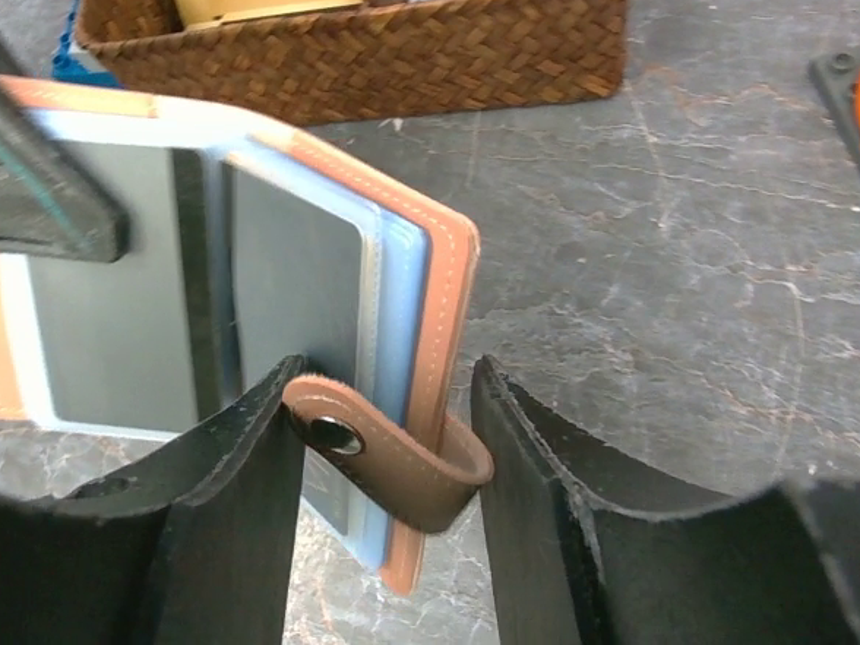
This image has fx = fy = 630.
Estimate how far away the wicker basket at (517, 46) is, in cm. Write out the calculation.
Real size ≈ 25.6 cm
Opposite edges: (76, 34), (623, 34)
Size in pixels = 623 - 76 = 547 px
Distance = focal length · real size / size in pixels = 630 · 25.6 / 547 = 29.5 cm
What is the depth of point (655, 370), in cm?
26.6
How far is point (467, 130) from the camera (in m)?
0.324
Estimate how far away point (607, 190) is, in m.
0.296
